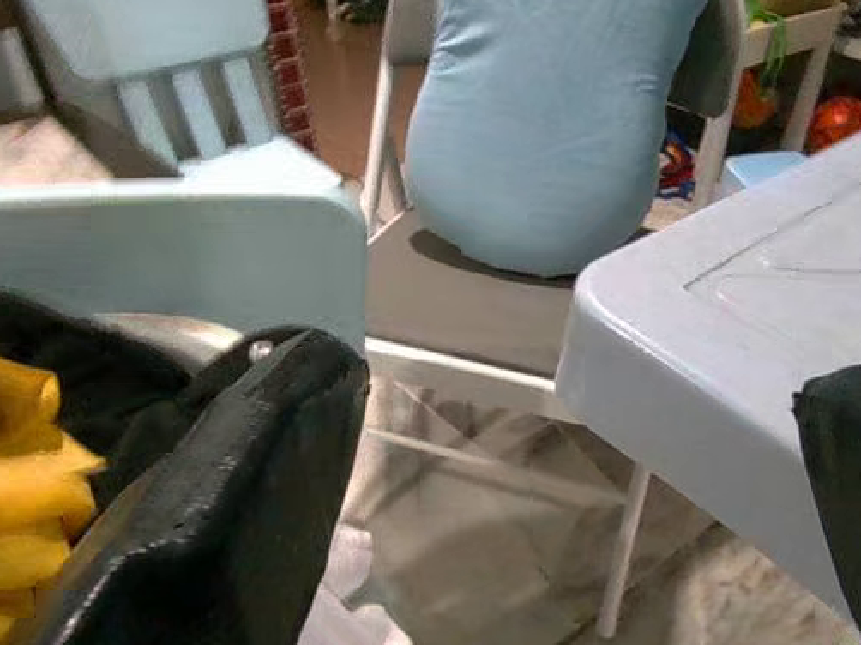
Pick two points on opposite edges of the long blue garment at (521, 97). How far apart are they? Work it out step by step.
Real span ≈ 27.8 cm
Edges: (425, 80), (663, 124)
Apparent span = √((663 - 425)² + (124 - 80)²) = 242 px
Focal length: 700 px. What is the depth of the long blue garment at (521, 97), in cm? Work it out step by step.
Depth = focal length · real span / apparent span = 700 · 27.8 / 242 = 80.4 cm
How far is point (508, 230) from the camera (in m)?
0.791
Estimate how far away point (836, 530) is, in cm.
9.3
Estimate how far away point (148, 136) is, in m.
1.204
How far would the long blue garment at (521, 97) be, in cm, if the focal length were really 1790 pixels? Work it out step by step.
Depth = focal length · real span / apparent span = 1790 · 27.8 / 242 = 205.6 cm
